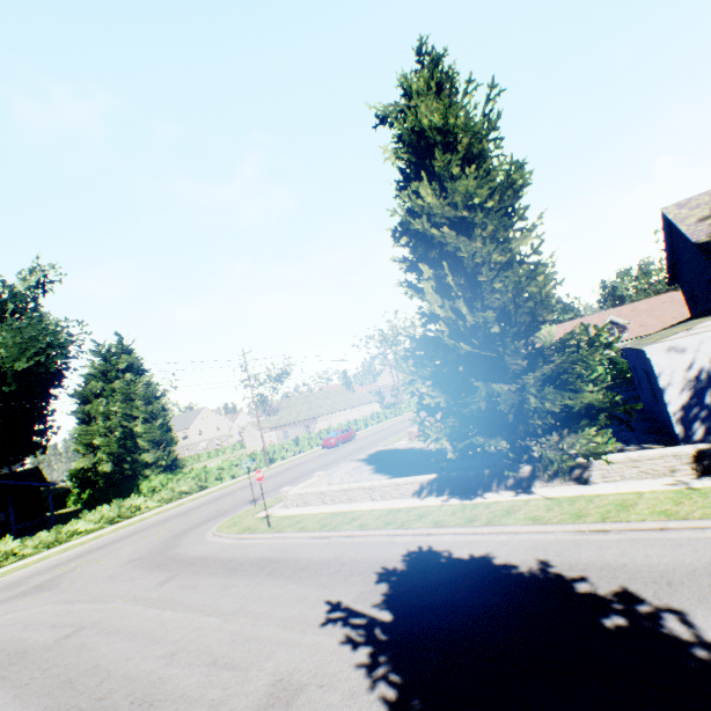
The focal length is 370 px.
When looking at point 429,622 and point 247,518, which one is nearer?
point 429,622

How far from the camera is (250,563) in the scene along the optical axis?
11.6 meters

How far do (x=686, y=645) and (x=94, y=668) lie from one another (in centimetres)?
1061

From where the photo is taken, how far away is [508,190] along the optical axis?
12513 mm

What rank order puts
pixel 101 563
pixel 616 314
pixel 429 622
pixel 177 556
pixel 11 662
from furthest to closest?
pixel 616 314 > pixel 101 563 > pixel 177 556 > pixel 11 662 > pixel 429 622

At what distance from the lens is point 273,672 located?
6192 millimetres

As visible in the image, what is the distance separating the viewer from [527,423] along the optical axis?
10.8m

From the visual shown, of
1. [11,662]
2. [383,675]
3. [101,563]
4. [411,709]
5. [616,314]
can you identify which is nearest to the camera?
[411,709]

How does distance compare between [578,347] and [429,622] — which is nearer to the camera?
[429,622]

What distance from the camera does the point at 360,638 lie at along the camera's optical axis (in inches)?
257

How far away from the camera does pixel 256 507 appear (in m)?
18.9

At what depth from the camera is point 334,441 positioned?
39.3 metres

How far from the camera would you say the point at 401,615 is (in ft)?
22.7

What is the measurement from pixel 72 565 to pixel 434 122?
2394 cm

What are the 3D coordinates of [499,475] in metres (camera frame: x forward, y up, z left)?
(12.20, -3.96, -4.72)

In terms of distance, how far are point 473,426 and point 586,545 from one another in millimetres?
6344

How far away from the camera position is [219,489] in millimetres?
29090

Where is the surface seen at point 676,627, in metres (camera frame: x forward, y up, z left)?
(5.14, -3.76, -4.43)

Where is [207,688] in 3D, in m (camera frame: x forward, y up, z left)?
(6.18, -5.68, 2.52)

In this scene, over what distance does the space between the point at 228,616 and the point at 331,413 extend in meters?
53.9

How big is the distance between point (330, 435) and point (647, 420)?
95.9ft

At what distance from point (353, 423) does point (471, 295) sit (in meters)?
40.4

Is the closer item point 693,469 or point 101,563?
point 693,469
